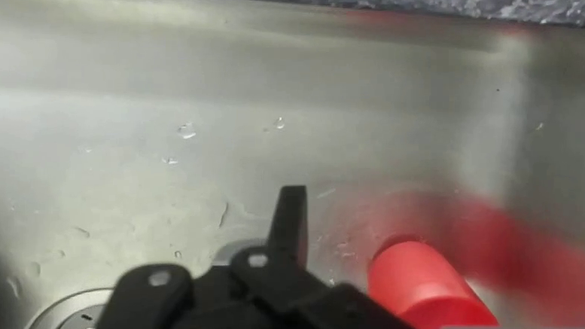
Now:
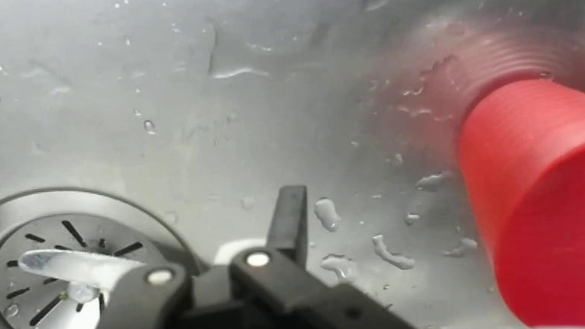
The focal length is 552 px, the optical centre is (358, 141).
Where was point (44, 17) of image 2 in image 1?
[126, 191]
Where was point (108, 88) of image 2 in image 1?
[157, 232]
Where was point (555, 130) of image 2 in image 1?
[412, 285]
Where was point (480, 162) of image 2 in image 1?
[376, 293]
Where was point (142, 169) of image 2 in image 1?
hidden
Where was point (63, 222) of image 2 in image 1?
hidden
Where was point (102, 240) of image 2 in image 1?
hidden
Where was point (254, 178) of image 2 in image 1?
hidden
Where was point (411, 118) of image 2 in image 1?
[340, 257]
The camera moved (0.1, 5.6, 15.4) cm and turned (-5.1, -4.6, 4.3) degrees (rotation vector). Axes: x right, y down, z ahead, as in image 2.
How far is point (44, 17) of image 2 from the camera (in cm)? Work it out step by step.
Same point in image 1: (126, 191)
Lens distortion: small
Corrected for the turn = (126, 191) rotated by (5.1, 4.6, -4.3) degrees = (180, 156)
Parallax in y = 156 - 17 = 139 px
Pixels from centre = 156 - 141 = 15 px
Depth = (focal length * move down - pixels from centre * move ahead) / parallax = (552 * 5.6 - 15 * 15.4) / 139 = (3091.2 - 231) / 139 = 2860.2 / 139 = 20.6 cm
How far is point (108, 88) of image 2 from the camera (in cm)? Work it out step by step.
Same point in image 1: (157, 232)
Lens distortion: small
Corrected for the turn = (157, 232) rotated by (5.1, 4.6, -4.3) degrees = (213, 193)
Parallax in x = 213 - 108 = 105 px
Pixels from centre = 213 - 358 = -145 px
Depth = (focal length * move right - pixels from centre * move ahead) / parallax = (552 * 0.1 - (-145) * 15.4) / 105 = (55.2 - (-2233)) / 105 = 2288.2 / 105 = 21.8 cm
